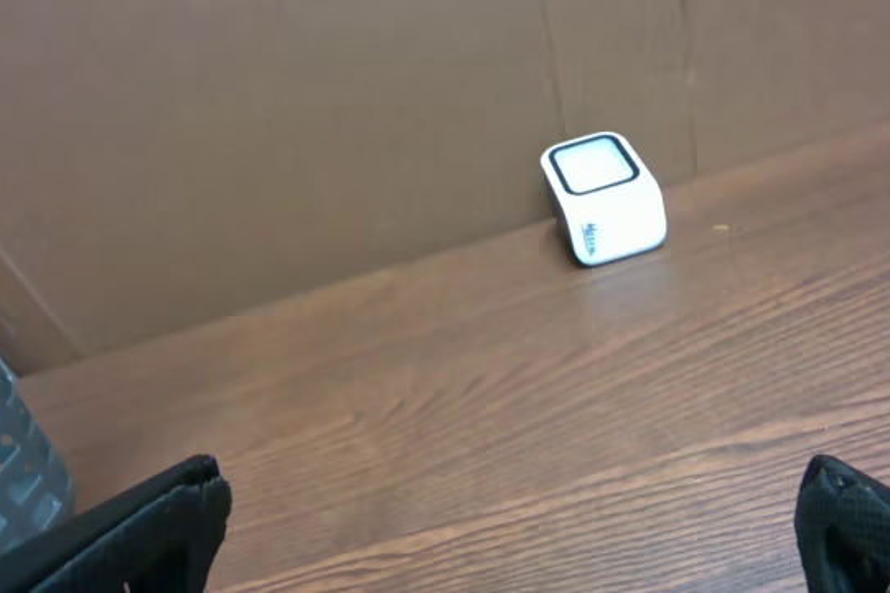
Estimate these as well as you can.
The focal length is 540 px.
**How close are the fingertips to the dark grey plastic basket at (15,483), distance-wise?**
around 34.4 cm

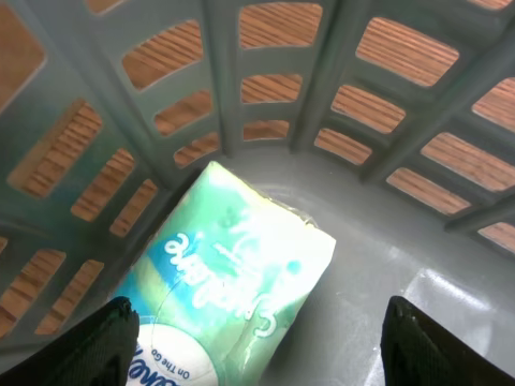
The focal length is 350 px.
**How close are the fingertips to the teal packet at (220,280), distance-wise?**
around 1.7 cm

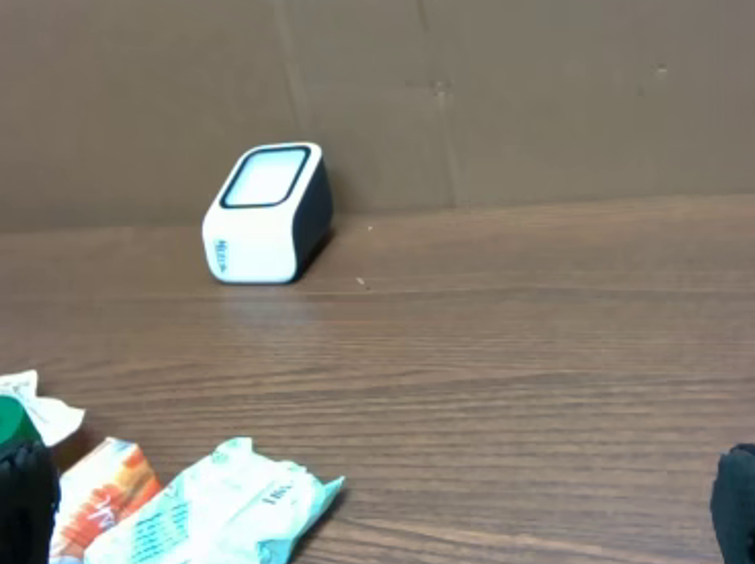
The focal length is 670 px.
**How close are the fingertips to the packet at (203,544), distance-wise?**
around 24.8 cm

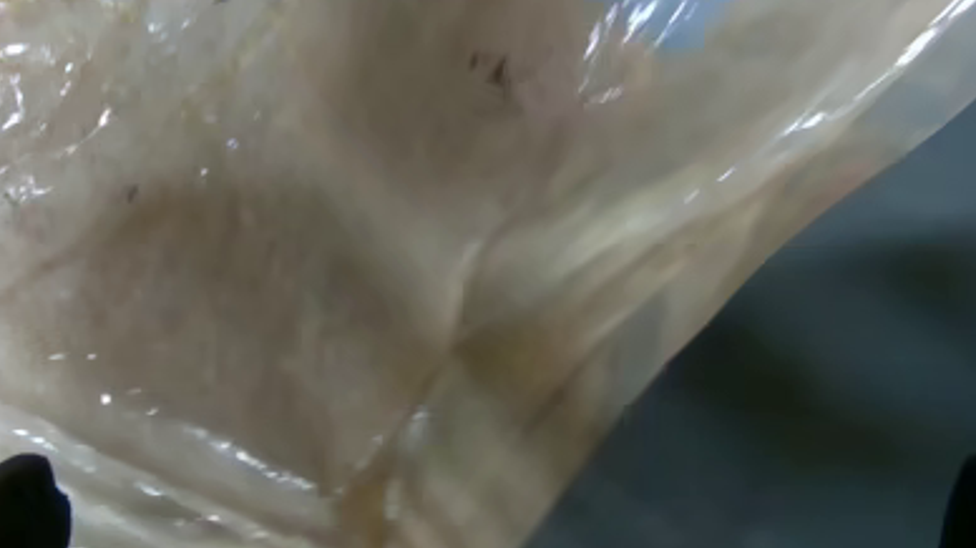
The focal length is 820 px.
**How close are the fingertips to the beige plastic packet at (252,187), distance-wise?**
around 6.3 cm

